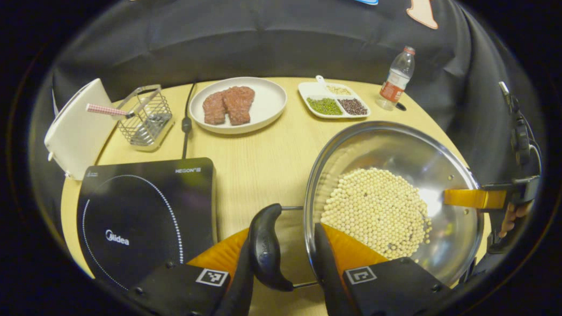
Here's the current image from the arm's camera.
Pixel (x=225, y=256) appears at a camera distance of 9 cm.
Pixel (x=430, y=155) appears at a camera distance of 19 cm.
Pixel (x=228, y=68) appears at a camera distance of 42 cm.
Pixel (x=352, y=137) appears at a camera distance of 19 cm.
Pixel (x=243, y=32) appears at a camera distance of 33 cm.
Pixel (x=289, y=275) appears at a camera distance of 16 cm.
